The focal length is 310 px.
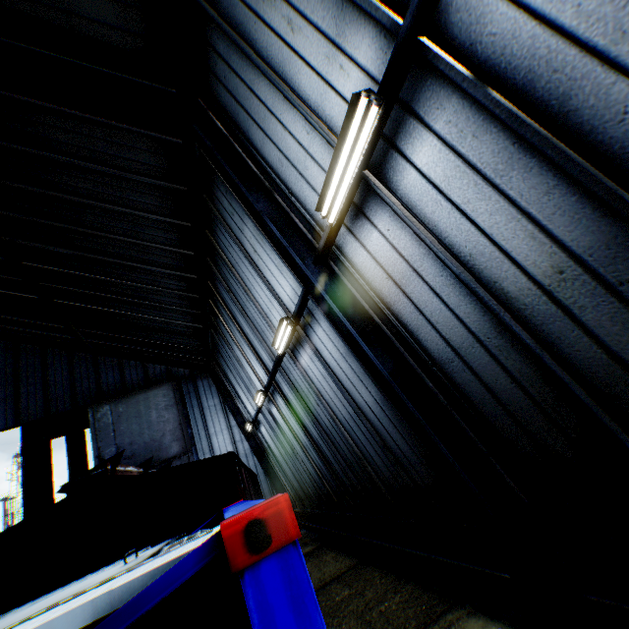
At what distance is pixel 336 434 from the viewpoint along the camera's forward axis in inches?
346

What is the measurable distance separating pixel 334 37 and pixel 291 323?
4.90 metres

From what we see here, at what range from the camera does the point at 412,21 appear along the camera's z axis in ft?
9.00

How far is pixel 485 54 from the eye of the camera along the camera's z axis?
2654 millimetres

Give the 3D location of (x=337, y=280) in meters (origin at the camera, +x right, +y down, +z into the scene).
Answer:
(0.41, -0.60, 5.57)

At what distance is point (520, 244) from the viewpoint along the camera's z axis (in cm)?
304

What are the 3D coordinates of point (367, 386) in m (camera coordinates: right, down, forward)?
(1.07, 1.47, 6.41)

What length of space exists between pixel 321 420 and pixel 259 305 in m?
3.85

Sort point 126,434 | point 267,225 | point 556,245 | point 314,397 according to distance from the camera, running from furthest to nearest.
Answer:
1. point 126,434
2. point 314,397
3. point 267,225
4. point 556,245

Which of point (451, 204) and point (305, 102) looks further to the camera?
point (305, 102)

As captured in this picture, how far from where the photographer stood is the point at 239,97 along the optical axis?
5777mm

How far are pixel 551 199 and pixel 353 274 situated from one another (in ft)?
9.64

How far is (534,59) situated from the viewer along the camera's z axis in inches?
95.6

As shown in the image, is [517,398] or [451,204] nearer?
[451,204]

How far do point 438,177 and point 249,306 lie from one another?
7.70 meters

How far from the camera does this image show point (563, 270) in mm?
2850

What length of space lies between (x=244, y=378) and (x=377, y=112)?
13.6 m

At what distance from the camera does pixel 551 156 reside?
2.50 m

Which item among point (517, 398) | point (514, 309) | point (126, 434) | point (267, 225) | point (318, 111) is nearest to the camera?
point (514, 309)

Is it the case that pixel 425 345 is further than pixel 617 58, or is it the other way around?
pixel 425 345

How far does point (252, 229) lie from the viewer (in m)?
7.65

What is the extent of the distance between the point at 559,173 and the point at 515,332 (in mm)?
1553

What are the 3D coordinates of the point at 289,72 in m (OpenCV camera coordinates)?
(-0.36, -3.48, 4.52)
